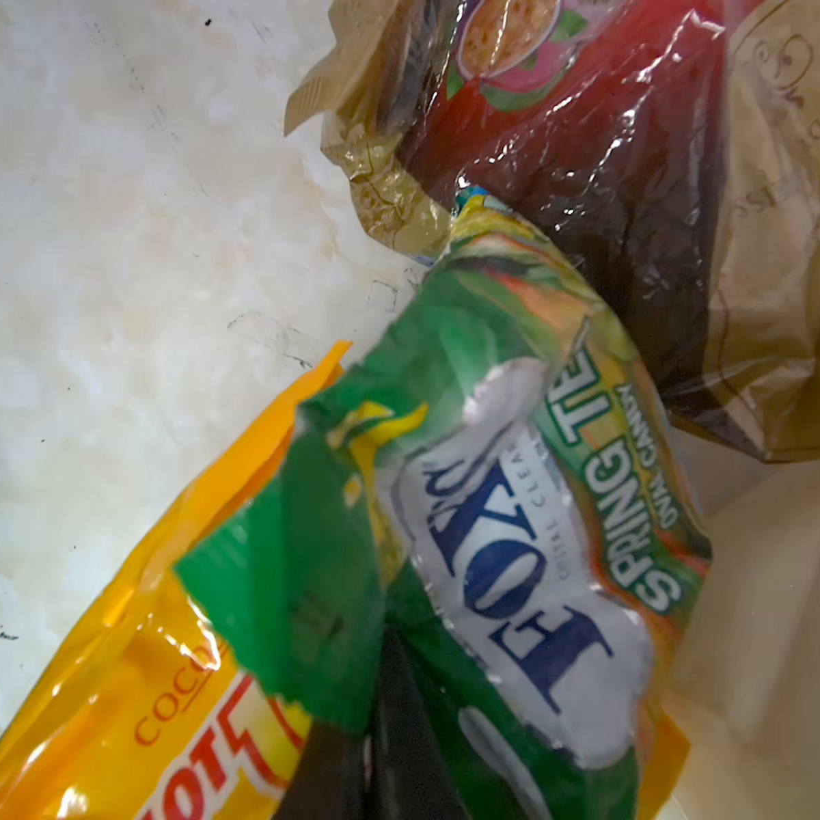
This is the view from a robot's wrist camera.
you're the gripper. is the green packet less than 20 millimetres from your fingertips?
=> no
